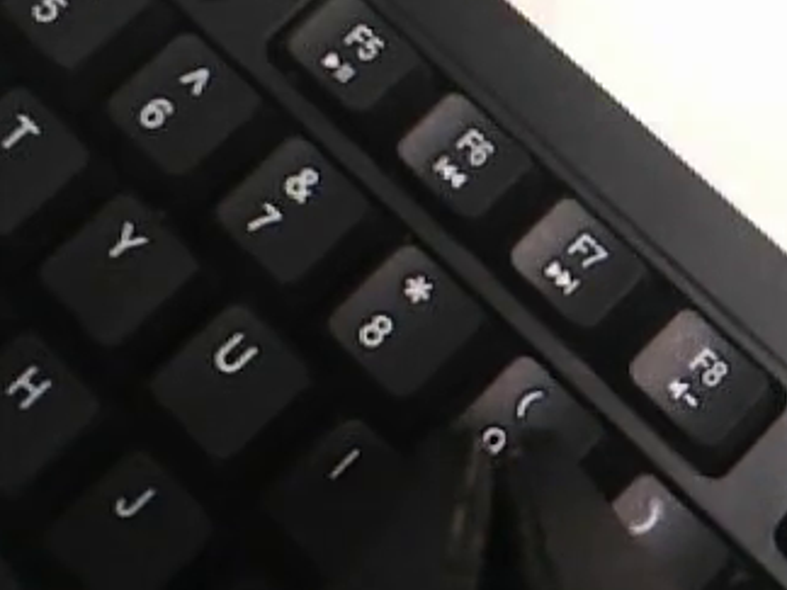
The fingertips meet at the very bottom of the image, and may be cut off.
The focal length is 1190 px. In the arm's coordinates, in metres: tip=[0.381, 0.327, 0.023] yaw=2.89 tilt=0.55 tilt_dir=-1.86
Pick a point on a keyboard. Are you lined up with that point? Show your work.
Keyboard: pixel (146, 193)
Going straight down, the gripper lands at: (484, 572)
Offset right in the picture ≈ -0.041 m
Offset up in the picture ≈ 0.043 m
Picture right, in the arm's axes = (cos(yaw), sin(yaw)) = (cos(2.89), sin(2.89)) = (-0.969, 0.249)
Picture up, in the arm's axes = (-sin(yaw), cos(yaw)) = (-0.249, -0.969)
Move = offset right × picture right + offset up × picture up = -0.041 × (-0.969, 0.249) + 0.043 × (-0.249, -0.969) = (0.029, -0.052) m
New position = tip + move = (0.381, 0.327) + (0.029, -0.052) = (0.410, 0.275) m
Length of the move = √(0.029² + (-0.052)²) = 0.060 m
Lined up (within 0.02 m)? 0.060 ≥ 0.02, so no
